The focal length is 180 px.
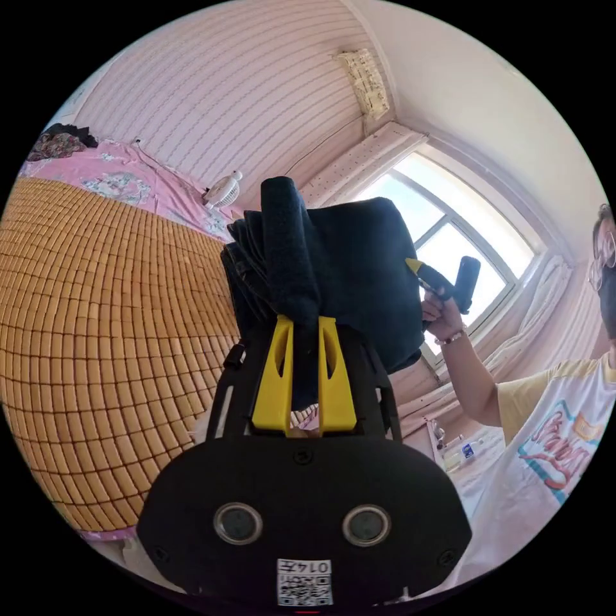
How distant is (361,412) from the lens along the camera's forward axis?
0.064m

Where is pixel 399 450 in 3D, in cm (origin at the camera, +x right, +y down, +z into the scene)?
(2.9, 4.4, 4.5)

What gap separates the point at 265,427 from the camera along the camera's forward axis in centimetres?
5.9

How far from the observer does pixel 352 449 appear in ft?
0.153

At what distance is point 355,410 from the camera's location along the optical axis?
6.4cm

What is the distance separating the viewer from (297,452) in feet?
0.153

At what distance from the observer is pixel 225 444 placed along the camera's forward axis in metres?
0.046

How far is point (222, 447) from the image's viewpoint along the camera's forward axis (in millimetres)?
45

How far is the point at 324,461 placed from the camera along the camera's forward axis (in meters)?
0.044

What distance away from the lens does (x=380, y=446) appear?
4.7 centimetres
